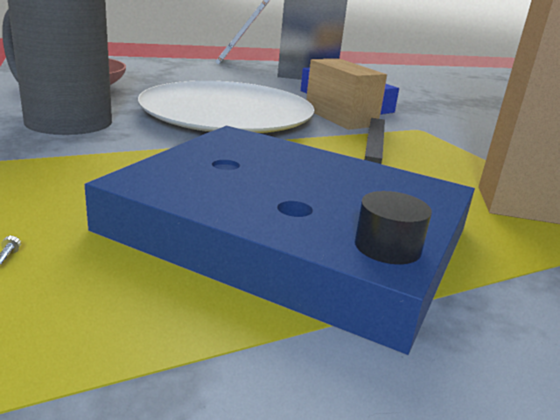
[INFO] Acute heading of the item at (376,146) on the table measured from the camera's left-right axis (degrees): 79
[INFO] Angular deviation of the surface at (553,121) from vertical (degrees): 0
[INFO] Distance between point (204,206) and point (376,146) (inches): 9
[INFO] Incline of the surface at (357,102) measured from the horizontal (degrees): 89
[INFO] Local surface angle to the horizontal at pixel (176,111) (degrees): 0
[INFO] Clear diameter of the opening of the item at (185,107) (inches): 7
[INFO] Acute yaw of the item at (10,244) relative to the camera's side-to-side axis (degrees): 86
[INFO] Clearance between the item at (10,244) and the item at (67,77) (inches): 8
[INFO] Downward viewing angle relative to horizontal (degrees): 26
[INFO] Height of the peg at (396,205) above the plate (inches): 1
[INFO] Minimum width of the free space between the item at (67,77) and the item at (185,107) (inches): 1
